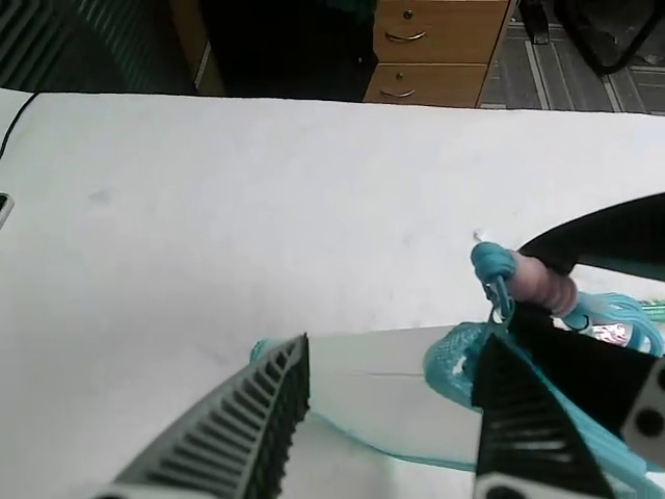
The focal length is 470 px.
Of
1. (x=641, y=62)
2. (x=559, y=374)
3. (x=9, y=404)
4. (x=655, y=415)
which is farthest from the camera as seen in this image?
(x=641, y=62)

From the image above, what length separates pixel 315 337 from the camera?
1.238ft

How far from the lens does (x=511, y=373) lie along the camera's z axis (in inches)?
4.31

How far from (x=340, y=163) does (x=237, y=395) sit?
38.7 cm

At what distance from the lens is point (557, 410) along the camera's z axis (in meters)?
0.10

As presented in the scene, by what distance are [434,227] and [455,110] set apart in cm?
15.1

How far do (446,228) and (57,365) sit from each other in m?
0.34

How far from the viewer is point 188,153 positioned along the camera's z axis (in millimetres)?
481

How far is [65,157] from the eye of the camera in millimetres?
483

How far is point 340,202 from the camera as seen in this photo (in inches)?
17.51

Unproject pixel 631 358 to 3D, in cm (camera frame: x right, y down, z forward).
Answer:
(8.4, 3.0, 13.1)

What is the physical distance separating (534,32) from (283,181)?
149.6 cm

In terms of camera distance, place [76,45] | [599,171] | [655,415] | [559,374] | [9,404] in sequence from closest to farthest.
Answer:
[655,415] → [559,374] → [9,404] → [599,171] → [76,45]

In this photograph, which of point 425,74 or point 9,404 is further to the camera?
point 425,74

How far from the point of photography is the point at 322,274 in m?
0.41

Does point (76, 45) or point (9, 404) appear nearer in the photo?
point (9, 404)

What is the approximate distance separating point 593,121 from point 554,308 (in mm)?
391

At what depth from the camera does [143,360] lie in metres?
0.37

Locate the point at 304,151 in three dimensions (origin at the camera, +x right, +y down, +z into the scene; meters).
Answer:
(-0.027, -0.101, 0.478)

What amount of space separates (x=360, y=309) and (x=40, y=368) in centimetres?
25.8

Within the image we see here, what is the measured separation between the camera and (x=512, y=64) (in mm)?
1513

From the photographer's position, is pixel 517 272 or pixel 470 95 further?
pixel 470 95

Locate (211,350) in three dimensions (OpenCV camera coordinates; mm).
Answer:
(-96, 80, 374)
